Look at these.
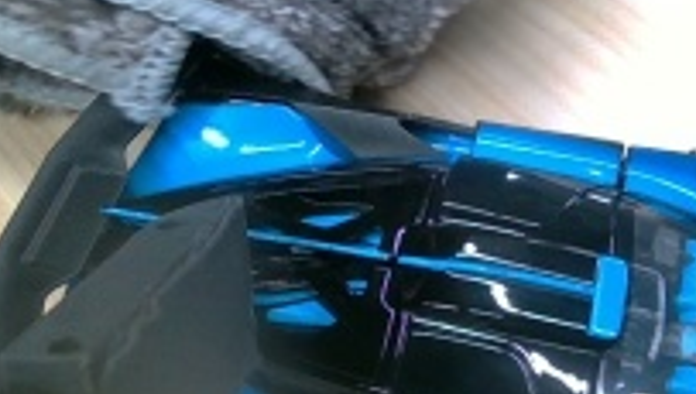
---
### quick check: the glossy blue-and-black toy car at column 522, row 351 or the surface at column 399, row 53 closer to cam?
glossy blue-and-black toy car at column 522, row 351

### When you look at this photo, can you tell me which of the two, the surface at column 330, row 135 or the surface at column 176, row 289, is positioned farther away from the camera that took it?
surface at column 330, row 135

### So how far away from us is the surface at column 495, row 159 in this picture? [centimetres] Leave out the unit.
11.4

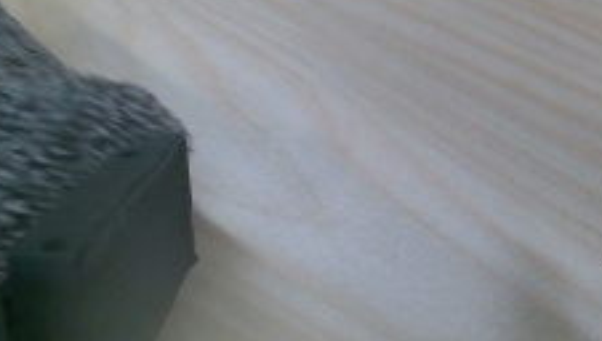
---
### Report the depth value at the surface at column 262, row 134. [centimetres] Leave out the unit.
14.7

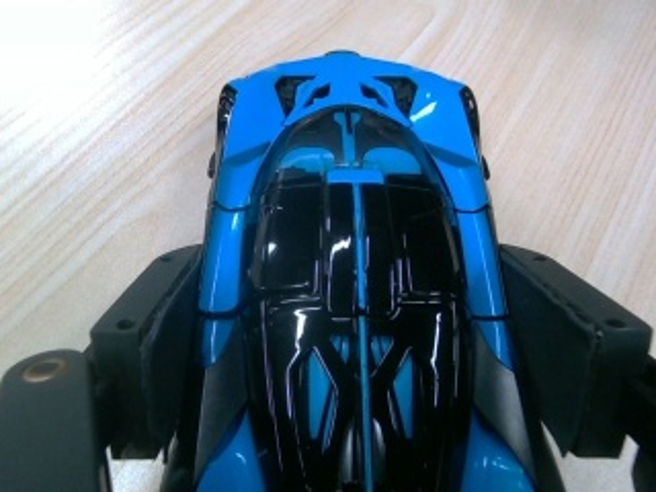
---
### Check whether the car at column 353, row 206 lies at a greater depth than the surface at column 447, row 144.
No

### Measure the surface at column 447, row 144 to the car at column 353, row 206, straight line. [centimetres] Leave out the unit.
3.3

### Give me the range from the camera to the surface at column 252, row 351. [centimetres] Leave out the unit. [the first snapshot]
8.8

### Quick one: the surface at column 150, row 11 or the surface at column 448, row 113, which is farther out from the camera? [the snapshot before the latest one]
surface at column 150, row 11

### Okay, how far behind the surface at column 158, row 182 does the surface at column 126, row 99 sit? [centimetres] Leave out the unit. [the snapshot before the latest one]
3.3

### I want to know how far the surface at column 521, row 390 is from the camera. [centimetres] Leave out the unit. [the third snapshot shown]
7.4

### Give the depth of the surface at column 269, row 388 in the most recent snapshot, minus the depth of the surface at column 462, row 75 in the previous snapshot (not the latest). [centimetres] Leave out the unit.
-8.1

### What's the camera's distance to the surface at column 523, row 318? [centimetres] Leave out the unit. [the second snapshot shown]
12.2

